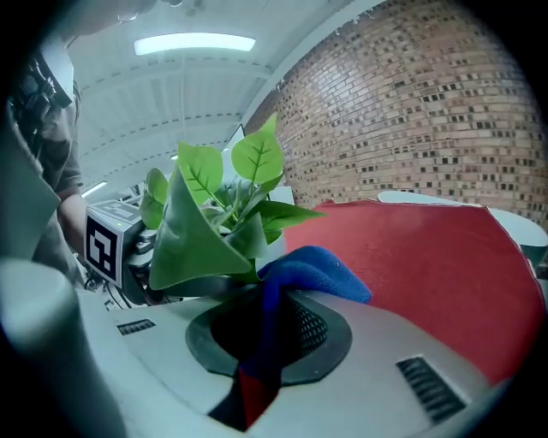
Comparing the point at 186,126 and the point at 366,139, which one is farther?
the point at 186,126

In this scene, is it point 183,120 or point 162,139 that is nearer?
point 183,120

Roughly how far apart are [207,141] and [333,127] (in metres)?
4.731

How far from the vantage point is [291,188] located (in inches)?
93.47

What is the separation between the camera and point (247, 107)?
2.858 meters

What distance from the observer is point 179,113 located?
2.138 metres

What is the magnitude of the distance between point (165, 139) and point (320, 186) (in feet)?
14.649

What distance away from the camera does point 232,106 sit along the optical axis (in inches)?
104.64

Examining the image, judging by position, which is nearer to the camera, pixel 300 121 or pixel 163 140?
pixel 300 121

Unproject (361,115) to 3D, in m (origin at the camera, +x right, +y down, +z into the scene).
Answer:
(0.955, -1.110, 0.961)

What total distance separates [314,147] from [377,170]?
90.2 centimetres

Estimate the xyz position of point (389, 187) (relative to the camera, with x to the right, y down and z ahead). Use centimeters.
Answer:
(122.2, -34.1, 103.7)

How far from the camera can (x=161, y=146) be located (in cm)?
310.4

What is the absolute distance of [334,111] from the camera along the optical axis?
118.2 cm

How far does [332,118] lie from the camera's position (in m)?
1.242

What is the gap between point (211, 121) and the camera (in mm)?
2890

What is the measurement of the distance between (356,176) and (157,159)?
611.1 cm
